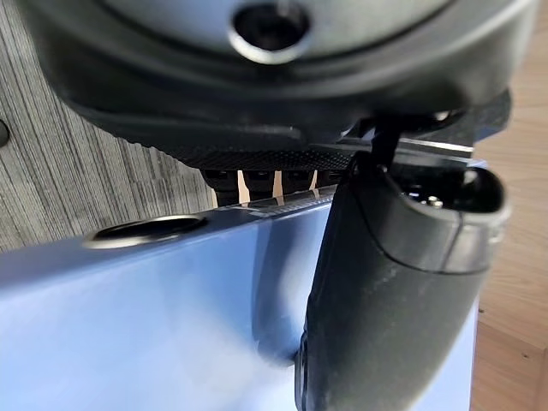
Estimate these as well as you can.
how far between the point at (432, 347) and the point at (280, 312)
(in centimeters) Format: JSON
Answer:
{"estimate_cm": 5.1}
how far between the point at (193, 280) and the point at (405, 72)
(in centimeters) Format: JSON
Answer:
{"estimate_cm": 7.4}
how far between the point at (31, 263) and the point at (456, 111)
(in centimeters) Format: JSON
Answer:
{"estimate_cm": 11.1}
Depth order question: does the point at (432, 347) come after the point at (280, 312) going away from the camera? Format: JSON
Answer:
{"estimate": false}
